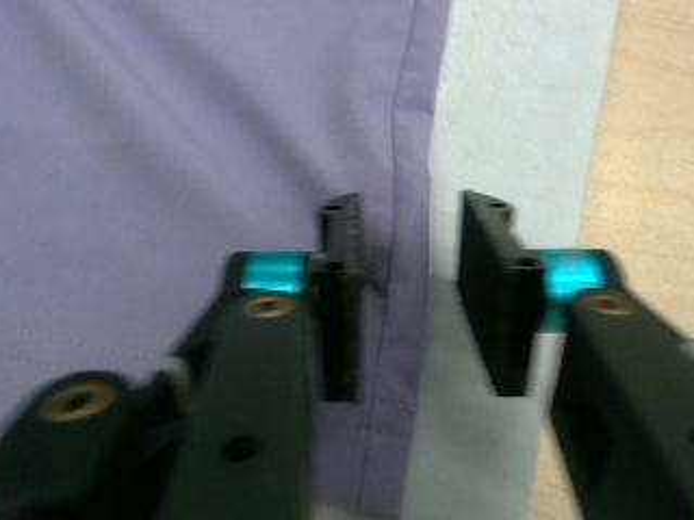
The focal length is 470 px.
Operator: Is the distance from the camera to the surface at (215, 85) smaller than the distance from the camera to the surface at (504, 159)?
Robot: no
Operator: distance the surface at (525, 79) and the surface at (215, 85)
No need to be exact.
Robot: They're about 95 millimeters apart.
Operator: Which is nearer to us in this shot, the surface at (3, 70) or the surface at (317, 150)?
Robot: The surface at (317, 150) is closer.
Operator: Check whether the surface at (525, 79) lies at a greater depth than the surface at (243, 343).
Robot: yes
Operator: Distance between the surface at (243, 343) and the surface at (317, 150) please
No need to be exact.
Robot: Looks like 74 millimeters.
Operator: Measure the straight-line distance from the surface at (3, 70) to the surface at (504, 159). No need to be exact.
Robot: Somewhere around 163 millimeters.
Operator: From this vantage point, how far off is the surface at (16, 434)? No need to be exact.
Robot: The surface at (16, 434) sits about 54 millimeters away.
